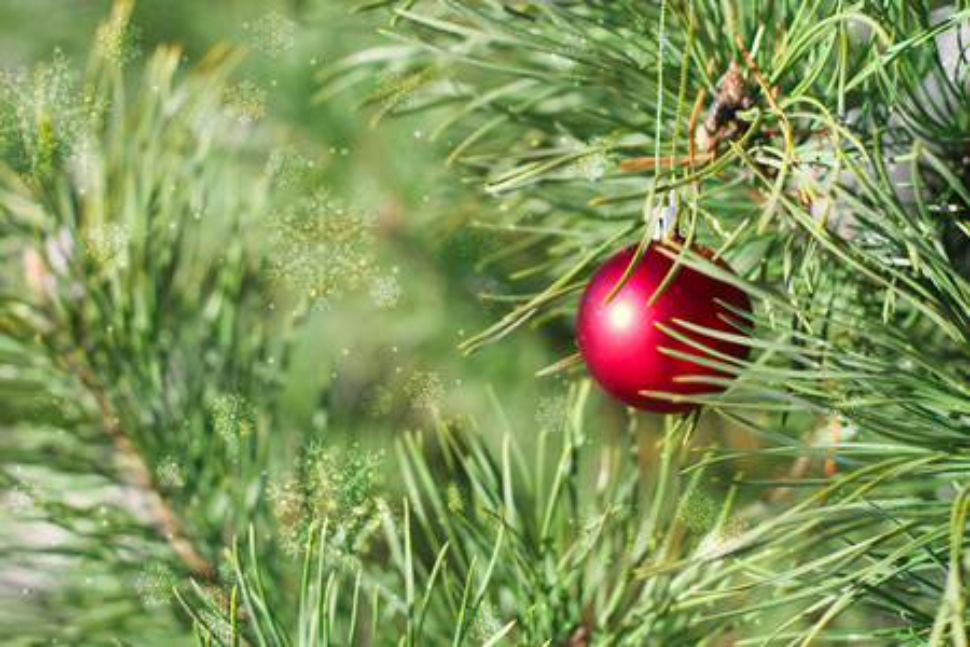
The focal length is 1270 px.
**Question:** Can the hand, opened 0.7 inches, get around the red christmas ball?
**Answer:** nope

